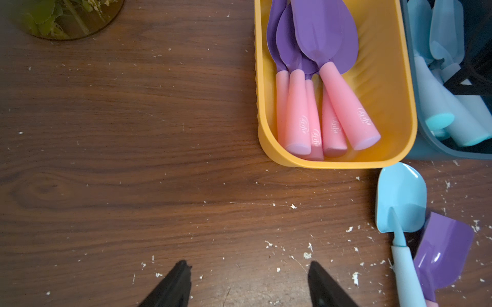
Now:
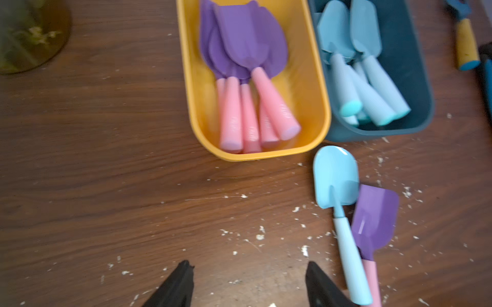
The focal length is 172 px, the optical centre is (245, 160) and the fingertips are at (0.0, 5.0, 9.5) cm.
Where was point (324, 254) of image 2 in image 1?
[376, 285]
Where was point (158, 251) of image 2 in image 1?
[195, 256]
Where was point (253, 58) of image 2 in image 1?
[321, 51]
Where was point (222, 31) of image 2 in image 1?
[293, 18]
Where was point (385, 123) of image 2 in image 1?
[471, 144]
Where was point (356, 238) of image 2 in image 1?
[417, 272]
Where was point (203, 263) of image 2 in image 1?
[242, 277]
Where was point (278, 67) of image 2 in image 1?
[347, 64]
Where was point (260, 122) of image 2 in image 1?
[323, 125]
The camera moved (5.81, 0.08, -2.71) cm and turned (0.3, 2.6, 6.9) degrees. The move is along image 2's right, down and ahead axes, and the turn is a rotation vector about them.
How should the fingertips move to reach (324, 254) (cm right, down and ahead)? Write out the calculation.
In image 1: (376, 285)
Lens distortion: small
With the camera's turn undone = (376, 285) rotated by (-0.3, -2.6, -6.9) degrees = (378, 266)
Shift in x = 378 - 324 = 54 px
Pixels from centre = 378 - 245 = 133 px
Depth = (focal length * move right - pixels from centre * move ahead) / shift = (172 * 5.81 - 133 * (-2.71)) / 54 = (999.32 - (-360.43)) / 54 = 1359.75 / 54 = 25.2 cm
Right of the camera: about 11.5 cm
Down from the camera: about 12.9 cm
From the fingertips = (right, down, depth) - fingertips = (11.5, 12.9, 25.2) - (0.0, 5.0, 9.5) = (11.5, 7.9, 15.7) cm
Between the fingers? no
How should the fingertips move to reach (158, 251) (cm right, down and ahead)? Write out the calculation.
In image 1: (195, 256)
Lens distortion: small
With the camera's turn undone = (195, 256) rotated by (-0.3, -2.6, -6.9) degrees = (198, 264)
Shift in x = 198 - 158 = 40 px
Pixels from centre = 198 - 245 = -47 px
Depth = (focal length * move right - pixels from centre * move ahead) / shift = (172 * 5.81 - (-47) * (-2.71)) / 40 = (999.32 - 127.37) / 40 = 871.95 / 40 = 21.8 cm
Right of the camera: about -11.1 cm
Down from the camera: about 10.8 cm
From the fingertips = (right, down, depth) - fingertips = (-11.1, 10.8, 21.8) - (0.0, 5.0, 9.5) = (-11.1, 5.8, 12.3) cm
Between the fingers? no
